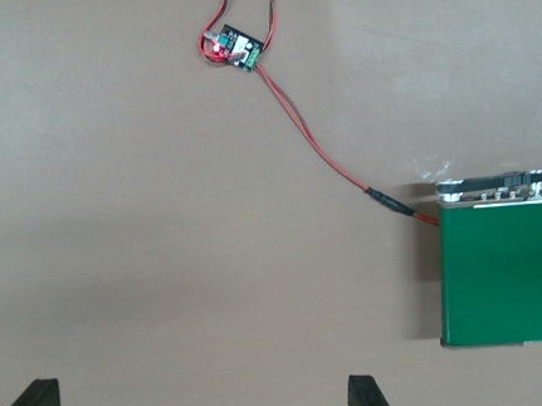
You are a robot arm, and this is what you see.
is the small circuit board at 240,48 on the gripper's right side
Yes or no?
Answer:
yes
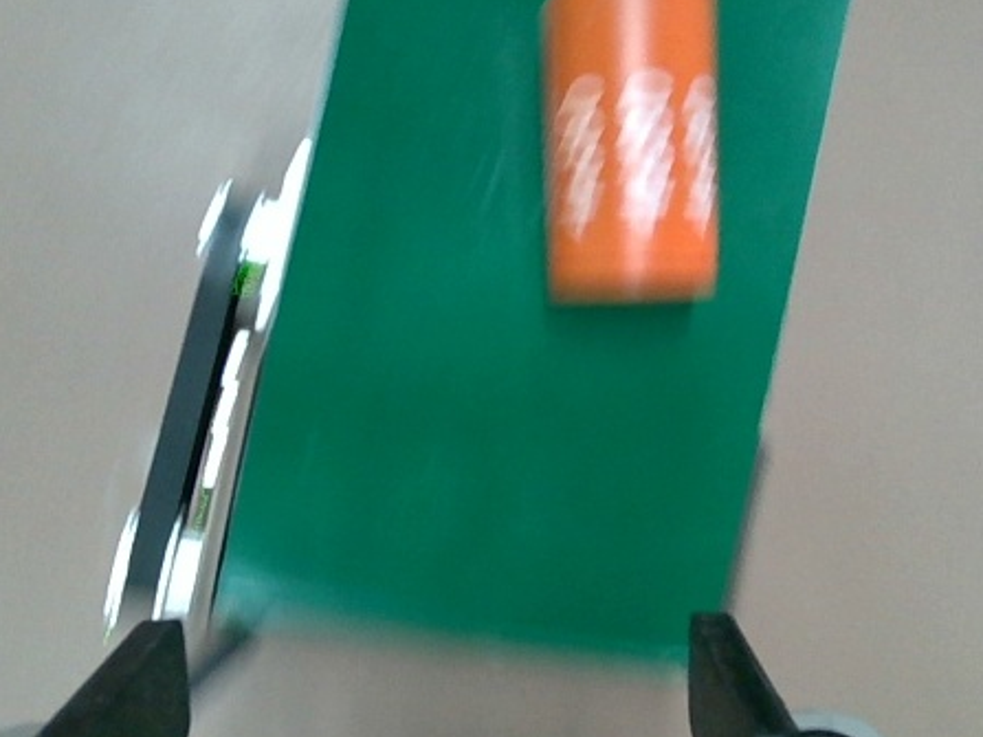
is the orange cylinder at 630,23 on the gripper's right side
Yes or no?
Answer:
yes
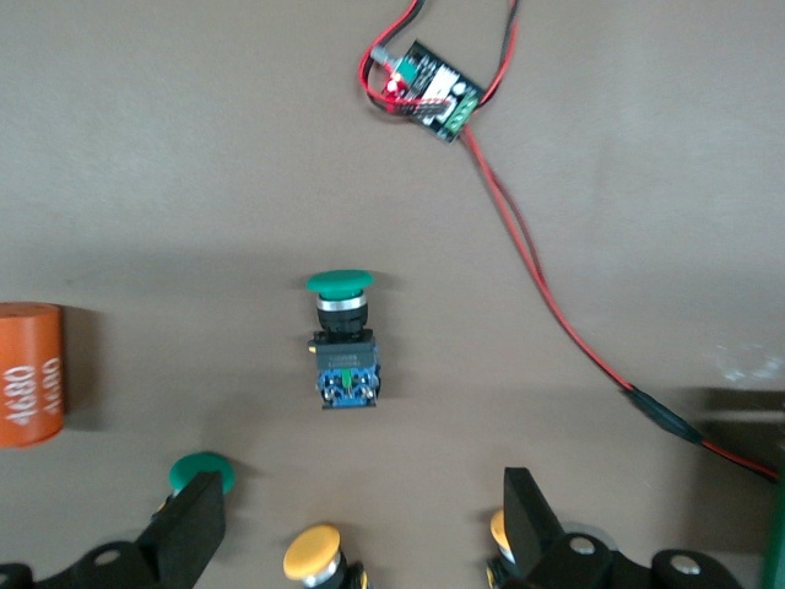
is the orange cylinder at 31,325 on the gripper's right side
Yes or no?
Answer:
no
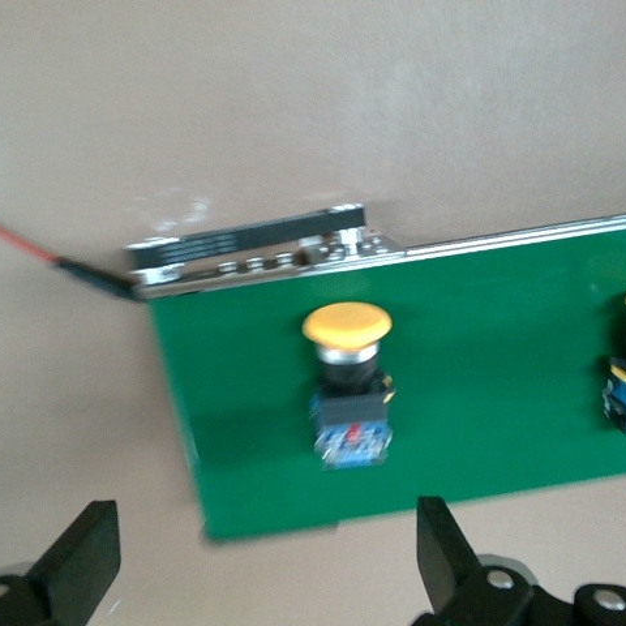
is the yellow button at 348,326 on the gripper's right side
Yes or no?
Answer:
yes
